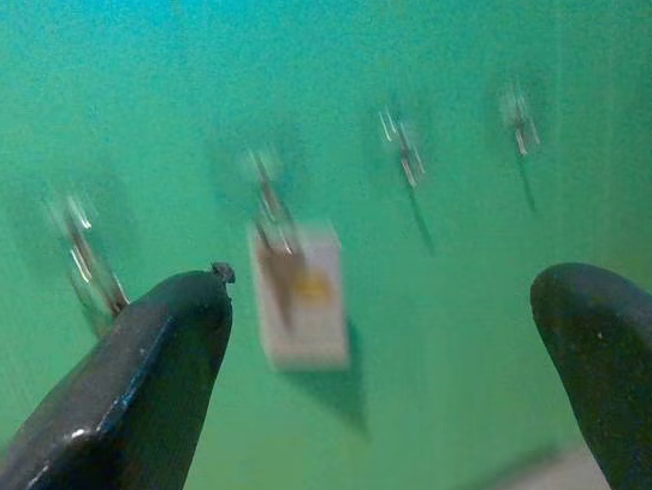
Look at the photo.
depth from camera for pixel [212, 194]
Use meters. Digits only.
0.269

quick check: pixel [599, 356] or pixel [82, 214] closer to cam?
pixel [599, 356]

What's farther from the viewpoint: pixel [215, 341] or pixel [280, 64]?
pixel [280, 64]

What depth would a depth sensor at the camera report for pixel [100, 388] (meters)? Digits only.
0.062

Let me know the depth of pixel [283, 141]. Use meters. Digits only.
0.277

